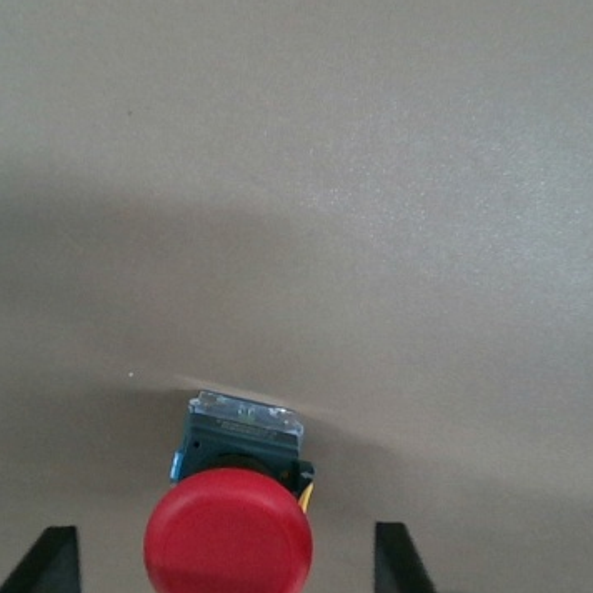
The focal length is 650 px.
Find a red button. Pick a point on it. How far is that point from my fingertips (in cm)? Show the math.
Where the fingertips would meet: pixel (227, 551), depth ~ 16.4 cm
Red button: pixel (227, 537), depth ~ 14.3 cm
Forward = object depth - fingertip depth = 14.3 - 16.4 = -2.1 cm
Right of the fingertips ~ 0.1 cm
Down from the fingertips ~ -1.1 cm
Distance = sqrt(forward**2 + right**2 + down**2) = sqrt((-2.1)**2 + 0.1**2 + (-1.1)**2) = 2.4 cm
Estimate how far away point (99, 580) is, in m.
0.224
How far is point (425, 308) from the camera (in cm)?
21.2
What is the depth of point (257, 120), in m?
0.202
